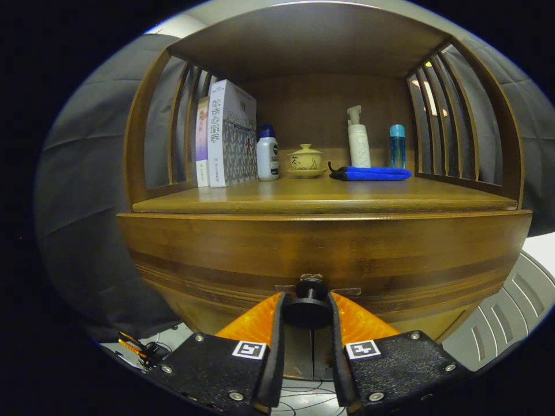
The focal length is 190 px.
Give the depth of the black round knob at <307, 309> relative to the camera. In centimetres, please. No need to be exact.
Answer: 12 cm.
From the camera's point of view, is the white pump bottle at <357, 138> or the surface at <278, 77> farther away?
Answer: The surface at <278, 77>.
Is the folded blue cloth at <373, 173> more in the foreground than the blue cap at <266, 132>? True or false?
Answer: True.
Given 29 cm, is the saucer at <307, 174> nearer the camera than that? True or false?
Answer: False.
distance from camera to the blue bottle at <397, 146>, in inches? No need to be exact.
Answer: 13 in.
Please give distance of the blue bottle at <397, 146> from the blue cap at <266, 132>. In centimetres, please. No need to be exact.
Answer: 28 cm.
